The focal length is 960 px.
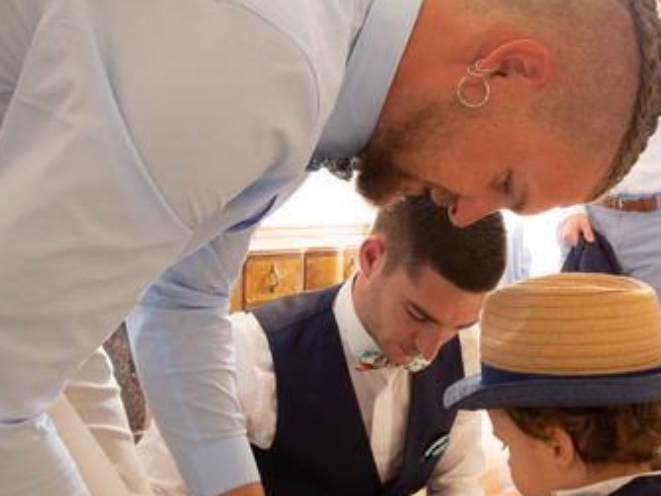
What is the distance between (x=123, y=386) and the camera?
120 inches

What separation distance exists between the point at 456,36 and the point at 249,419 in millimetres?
859

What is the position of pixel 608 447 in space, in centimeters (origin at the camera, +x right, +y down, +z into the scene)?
(32, 23, 109)

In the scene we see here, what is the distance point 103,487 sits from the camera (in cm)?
104

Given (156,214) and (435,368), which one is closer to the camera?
(156,214)

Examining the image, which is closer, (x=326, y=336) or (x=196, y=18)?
(x=196, y=18)

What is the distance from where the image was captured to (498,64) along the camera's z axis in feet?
2.96

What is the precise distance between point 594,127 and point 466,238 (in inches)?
22.2

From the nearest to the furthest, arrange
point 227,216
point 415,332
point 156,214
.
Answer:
point 156,214 < point 227,216 < point 415,332

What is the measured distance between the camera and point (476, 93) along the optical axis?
3.00 feet

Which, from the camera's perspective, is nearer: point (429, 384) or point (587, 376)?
point (587, 376)

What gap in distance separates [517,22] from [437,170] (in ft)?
0.53

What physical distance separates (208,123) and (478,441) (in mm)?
1197

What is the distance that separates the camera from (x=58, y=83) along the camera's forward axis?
725mm

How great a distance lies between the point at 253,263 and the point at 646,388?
264cm

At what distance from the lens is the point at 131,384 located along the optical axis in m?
3.07

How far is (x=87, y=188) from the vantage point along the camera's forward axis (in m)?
0.70

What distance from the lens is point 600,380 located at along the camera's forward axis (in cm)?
107

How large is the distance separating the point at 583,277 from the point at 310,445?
23.4 inches

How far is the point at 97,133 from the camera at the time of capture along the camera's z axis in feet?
2.32

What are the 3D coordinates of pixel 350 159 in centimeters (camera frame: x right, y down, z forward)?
(2, -10, 105)

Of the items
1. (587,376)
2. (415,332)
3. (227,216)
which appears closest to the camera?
(227,216)

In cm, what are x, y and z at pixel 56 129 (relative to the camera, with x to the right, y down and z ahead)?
(-19, -8, 72)
